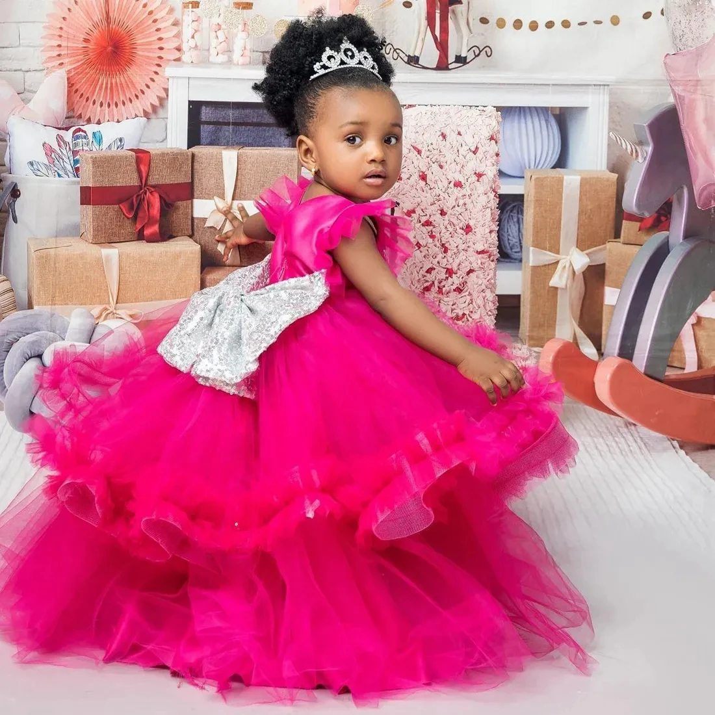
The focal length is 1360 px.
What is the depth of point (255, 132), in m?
2.50
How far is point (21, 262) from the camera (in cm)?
253.5
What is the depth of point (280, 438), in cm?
177.1
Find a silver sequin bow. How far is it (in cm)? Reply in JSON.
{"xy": [238, 326], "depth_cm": 184.3}
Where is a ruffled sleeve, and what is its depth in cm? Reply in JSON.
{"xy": [351, 223], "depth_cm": 185.3}
